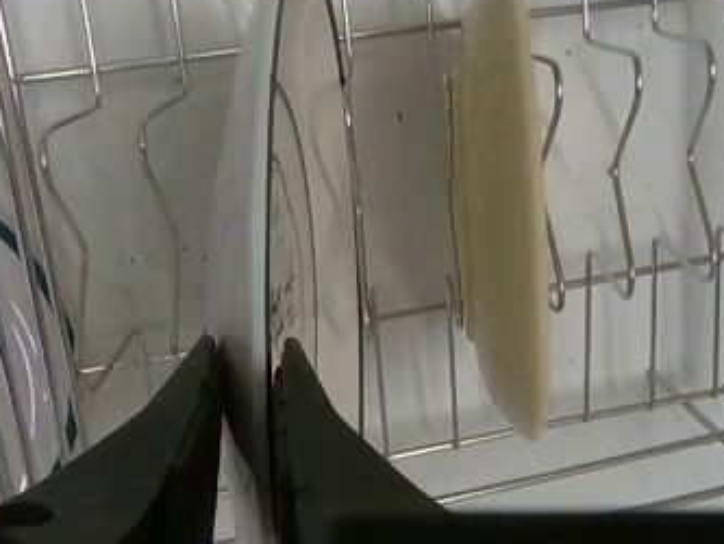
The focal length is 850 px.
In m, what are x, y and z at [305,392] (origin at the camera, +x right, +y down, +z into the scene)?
(-0.008, 0.016, 0.114)

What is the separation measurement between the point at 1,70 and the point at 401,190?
16.1cm

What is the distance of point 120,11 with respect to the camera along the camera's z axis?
0.996 ft

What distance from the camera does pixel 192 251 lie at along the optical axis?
0.336 metres

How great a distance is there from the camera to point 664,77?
368 mm

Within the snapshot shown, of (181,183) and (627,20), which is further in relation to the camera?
(627,20)

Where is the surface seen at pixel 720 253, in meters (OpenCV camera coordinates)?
(0.162, -0.009, 0.400)

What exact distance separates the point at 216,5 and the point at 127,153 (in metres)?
0.065

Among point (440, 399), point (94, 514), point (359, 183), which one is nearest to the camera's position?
point (94, 514)

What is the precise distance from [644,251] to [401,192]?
0.387 feet

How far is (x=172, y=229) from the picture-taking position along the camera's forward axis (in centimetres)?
32.7

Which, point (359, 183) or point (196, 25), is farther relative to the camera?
point (359, 183)

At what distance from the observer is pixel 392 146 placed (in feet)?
1.132

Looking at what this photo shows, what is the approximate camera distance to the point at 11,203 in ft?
1.023

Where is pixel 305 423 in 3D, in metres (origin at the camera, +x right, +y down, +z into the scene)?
(-0.007, 0.018, 0.102)

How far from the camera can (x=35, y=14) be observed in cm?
29.6

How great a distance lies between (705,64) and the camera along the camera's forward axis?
1.218 ft

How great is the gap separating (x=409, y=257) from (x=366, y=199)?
3.2 centimetres

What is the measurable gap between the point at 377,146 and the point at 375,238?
3.8 cm

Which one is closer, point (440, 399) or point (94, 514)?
point (94, 514)

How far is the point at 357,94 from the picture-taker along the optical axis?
33.4 centimetres

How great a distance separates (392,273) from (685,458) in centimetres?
18.4

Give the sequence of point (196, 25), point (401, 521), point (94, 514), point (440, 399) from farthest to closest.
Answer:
1. point (440, 399)
2. point (196, 25)
3. point (94, 514)
4. point (401, 521)
